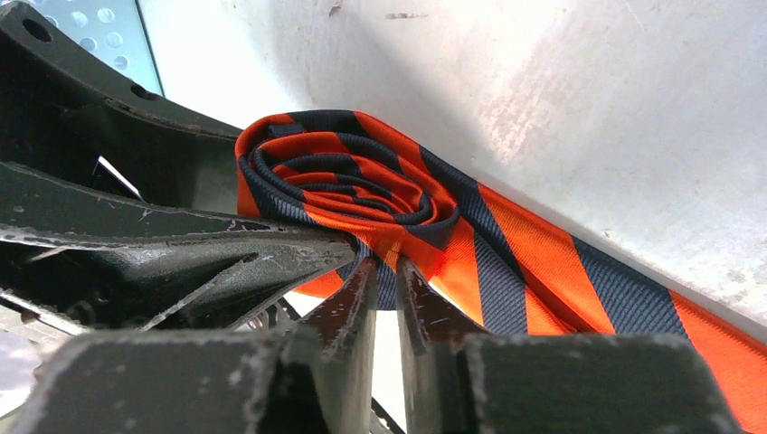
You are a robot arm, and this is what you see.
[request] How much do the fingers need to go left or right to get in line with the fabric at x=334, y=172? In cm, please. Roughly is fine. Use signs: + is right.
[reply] -2
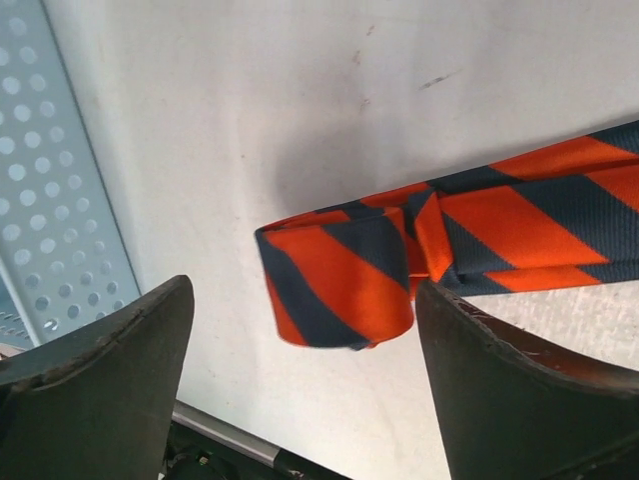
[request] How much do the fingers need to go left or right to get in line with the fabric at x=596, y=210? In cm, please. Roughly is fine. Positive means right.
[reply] +11
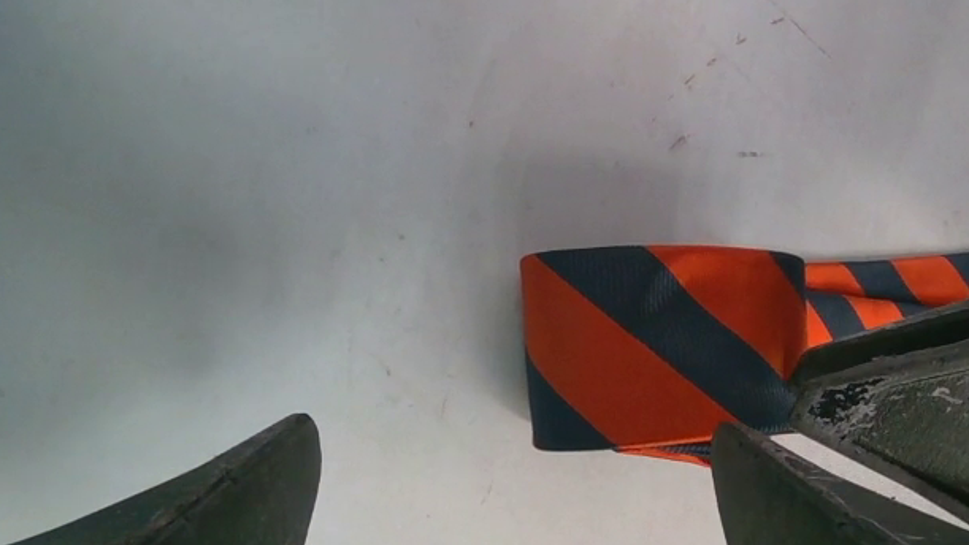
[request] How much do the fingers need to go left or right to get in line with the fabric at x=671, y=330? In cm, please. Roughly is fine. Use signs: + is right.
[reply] +4
